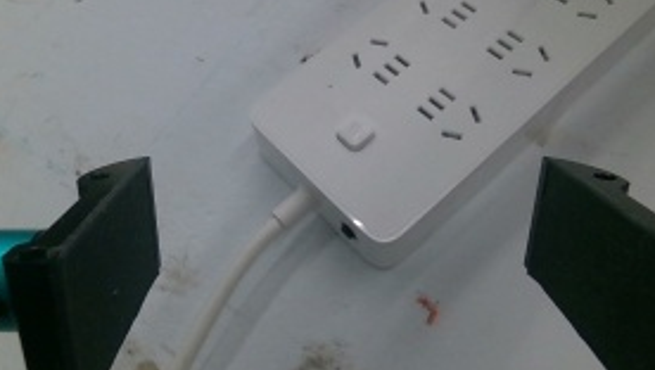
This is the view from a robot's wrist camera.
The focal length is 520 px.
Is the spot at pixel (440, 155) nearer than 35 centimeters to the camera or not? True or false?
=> true
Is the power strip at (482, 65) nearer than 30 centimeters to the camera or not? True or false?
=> true
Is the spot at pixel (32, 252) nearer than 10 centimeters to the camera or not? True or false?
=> true
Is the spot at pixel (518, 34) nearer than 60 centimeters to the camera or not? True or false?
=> true
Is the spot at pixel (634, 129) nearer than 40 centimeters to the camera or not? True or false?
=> true
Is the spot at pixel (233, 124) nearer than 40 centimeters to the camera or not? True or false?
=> true
